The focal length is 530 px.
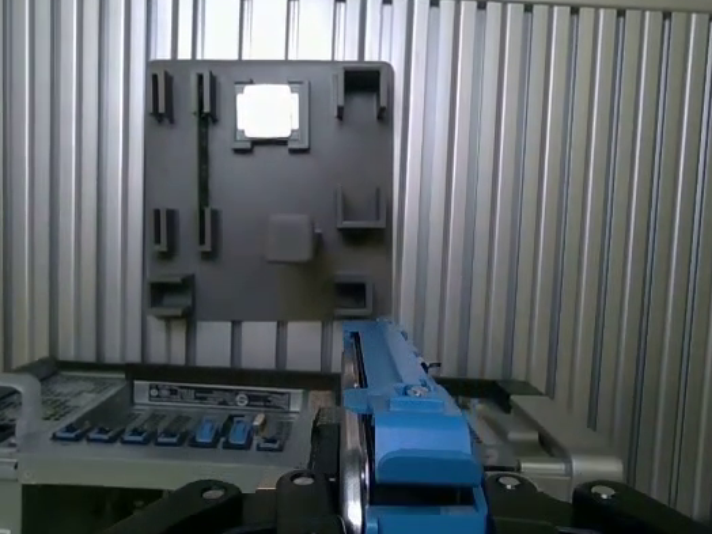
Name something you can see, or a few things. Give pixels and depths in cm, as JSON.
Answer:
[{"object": "blue rail", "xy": [404, 451], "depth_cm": 9.8}]

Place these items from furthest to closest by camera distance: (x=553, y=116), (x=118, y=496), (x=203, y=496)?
(x=553, y=116)
(x=118, y=496)
(x=203, y=496)

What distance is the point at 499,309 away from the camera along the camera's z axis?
46.5 centimetres

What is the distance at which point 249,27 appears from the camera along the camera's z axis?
1.473 ft

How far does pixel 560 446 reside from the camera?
1.034 ft

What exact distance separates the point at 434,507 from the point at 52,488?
0.32 metres

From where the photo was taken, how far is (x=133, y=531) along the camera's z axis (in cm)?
8.3

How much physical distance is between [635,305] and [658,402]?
0.09 m

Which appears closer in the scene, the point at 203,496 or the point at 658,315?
the point at 203,496

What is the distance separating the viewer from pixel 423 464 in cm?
9.7

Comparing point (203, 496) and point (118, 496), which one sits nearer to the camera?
point (203, 496)

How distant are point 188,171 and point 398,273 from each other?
197mm

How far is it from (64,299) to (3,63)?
0.20m

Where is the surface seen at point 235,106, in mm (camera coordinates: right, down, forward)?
(-99, -131, 435)

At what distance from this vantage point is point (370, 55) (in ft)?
1.49

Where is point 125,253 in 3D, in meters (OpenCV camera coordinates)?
(-0.198, -0.012, 0.451)

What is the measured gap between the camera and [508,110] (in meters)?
0.46

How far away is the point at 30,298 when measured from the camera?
449 millimetres
